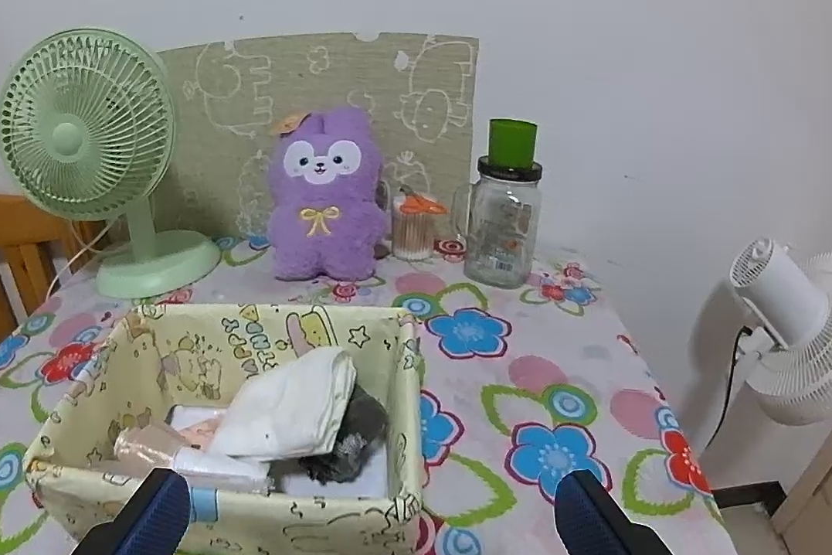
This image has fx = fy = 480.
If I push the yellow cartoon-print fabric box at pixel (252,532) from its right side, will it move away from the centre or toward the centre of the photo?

away from the centre

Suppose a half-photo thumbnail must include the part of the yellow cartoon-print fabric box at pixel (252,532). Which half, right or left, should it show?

left

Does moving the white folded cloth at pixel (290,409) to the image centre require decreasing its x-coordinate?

no

